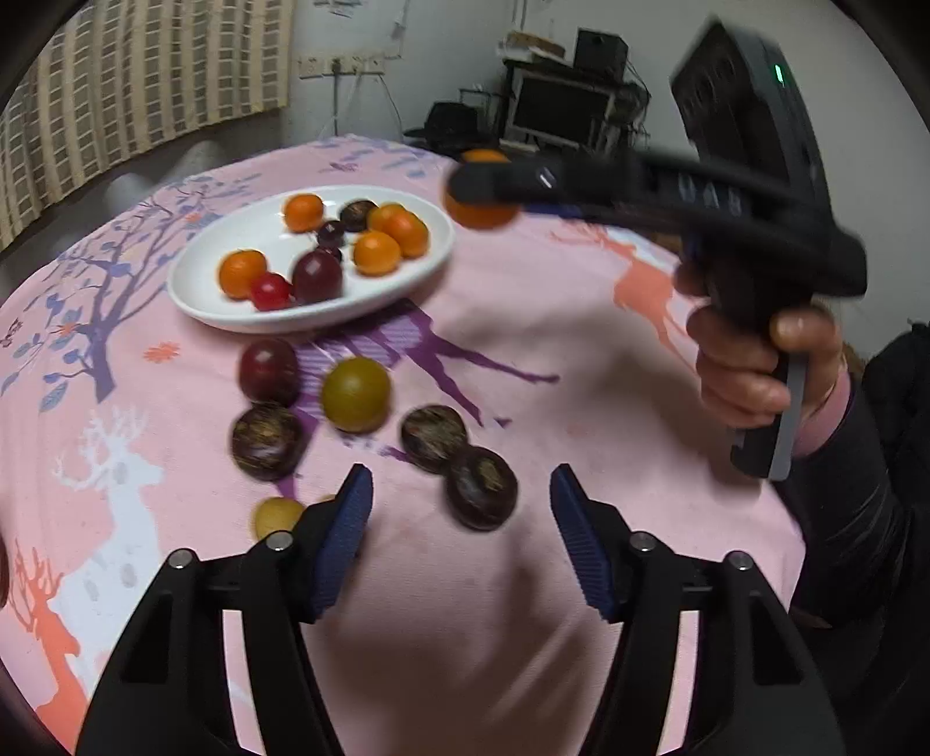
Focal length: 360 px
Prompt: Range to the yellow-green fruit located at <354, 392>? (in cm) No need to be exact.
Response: 17 centimetres

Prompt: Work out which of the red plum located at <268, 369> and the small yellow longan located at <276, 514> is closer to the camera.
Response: The small yellow longan

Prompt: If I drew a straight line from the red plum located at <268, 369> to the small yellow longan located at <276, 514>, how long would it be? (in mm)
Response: 79 millimetres

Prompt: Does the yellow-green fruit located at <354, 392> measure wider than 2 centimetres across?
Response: Yes

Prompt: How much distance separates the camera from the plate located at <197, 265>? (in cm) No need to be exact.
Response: 25 centimetres

